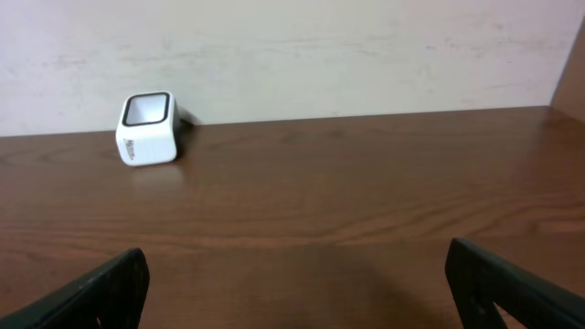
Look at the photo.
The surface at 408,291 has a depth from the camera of 10.5 inches.
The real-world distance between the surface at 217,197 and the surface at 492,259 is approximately 14.1 inches.
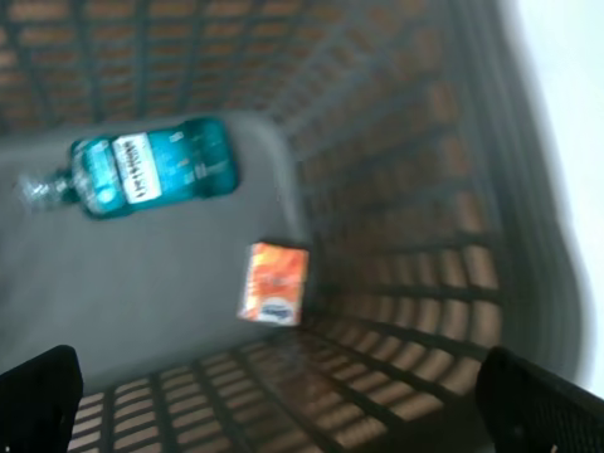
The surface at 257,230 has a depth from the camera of 16.2 inches.
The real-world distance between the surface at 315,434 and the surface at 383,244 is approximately 6.0 inches.
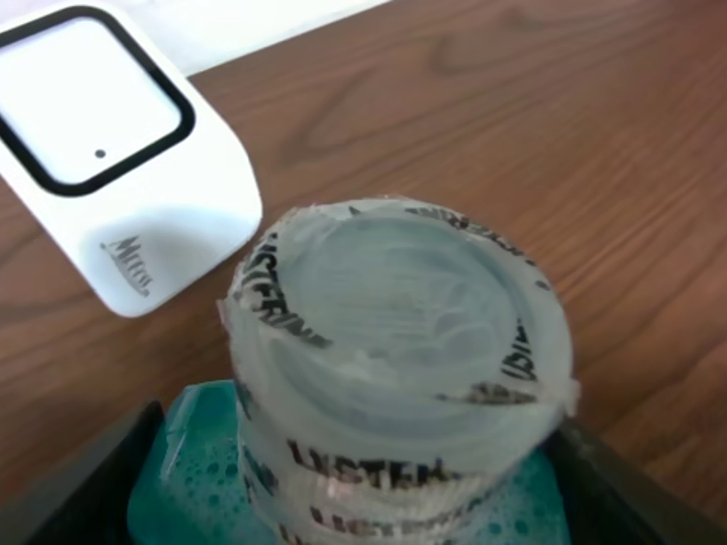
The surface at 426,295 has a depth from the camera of 2.7 inches.
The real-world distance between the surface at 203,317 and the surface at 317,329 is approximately 7.5 inches.
